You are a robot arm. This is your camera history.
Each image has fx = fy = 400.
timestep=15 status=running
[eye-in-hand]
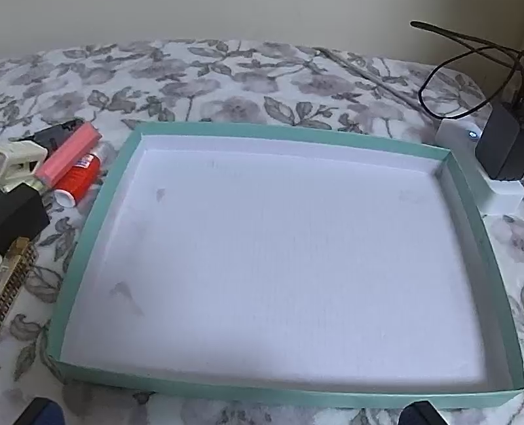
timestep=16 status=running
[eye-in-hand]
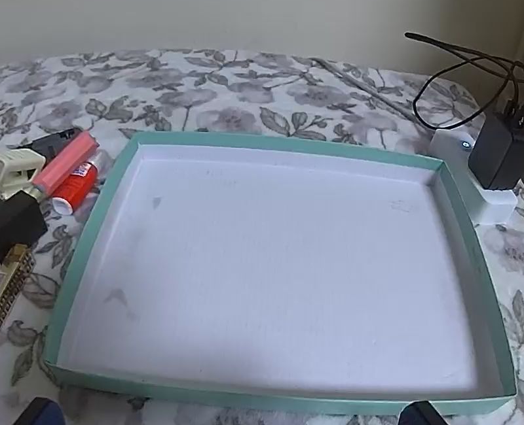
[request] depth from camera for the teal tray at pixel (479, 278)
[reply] approx. 27.4 cm
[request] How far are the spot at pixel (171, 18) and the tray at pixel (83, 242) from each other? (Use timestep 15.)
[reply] approx. 44.9 cm
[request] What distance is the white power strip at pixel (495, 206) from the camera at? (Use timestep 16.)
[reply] approx. 33.4 cm
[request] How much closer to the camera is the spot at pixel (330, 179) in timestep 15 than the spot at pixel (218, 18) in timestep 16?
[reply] 21.5 cm
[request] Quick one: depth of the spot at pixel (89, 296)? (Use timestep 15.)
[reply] approx. 25.6 cm
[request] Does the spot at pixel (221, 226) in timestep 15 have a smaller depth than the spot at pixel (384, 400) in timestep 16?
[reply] no
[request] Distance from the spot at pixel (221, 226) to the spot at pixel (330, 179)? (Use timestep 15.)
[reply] approx. 10.9 cm
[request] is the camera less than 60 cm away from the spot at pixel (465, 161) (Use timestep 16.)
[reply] yes
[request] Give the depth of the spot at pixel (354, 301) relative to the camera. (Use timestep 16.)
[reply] approx. 27.4 cm
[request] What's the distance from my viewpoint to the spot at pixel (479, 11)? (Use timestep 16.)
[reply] approx. 51.8 cm
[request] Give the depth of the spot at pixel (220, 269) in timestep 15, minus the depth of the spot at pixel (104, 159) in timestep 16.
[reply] -10.1 cm
